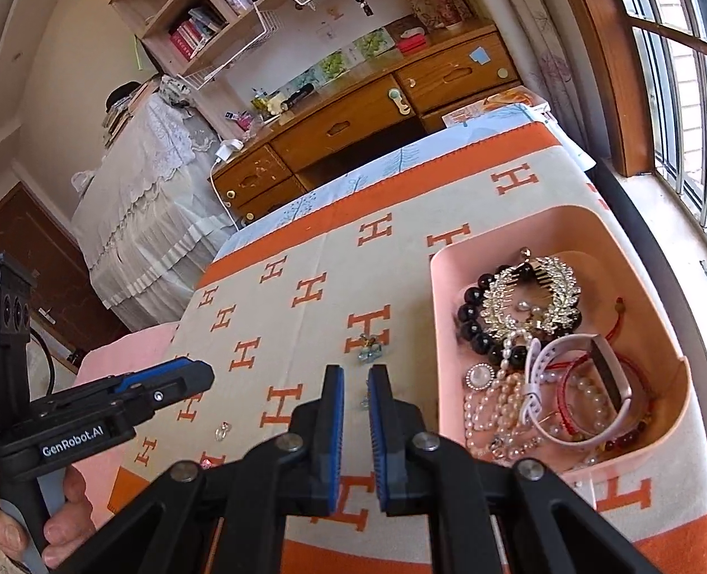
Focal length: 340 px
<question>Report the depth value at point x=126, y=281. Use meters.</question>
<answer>1.72 m</answer>
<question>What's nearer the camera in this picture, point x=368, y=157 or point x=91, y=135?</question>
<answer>point x=368, y=157</answer>
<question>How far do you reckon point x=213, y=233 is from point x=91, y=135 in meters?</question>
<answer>1.40 m</answer>
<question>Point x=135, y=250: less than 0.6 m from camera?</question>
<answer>no</answer>
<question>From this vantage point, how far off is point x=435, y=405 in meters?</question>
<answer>0.22 m</answer>
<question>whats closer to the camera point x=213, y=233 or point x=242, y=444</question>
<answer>point x=242, y=444</answer>
